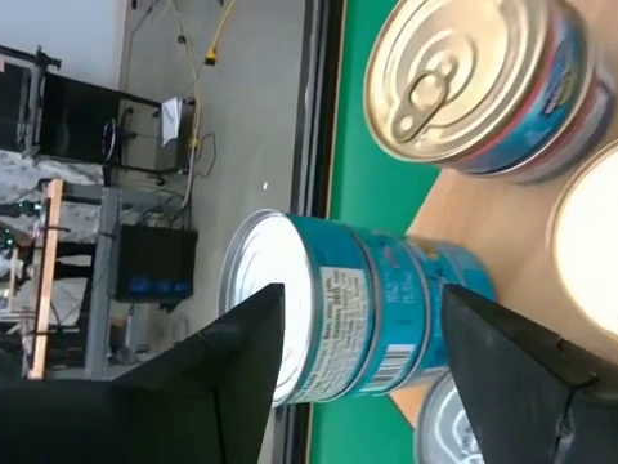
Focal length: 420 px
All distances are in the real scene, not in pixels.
Euclidean distance the spot at [240, 148] to the spot at [287, 425] = 1909mm
sensor-to-spot at [282, 319] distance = 110mm
the spot at [240, 148] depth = 2191mm
the spot at [7, 286] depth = 2446mm
shallower of the spot at [287, 425] and the spot at [511, 151] = the spot at [511, 151]
Distance (the spot at [7, 286], the spot at [228, 173]) = 1469mm
est. distance the spot at [282, 319] to the spot at [502, 44] = 126mm
the spot at [228, 173] camera distance = 2275mm
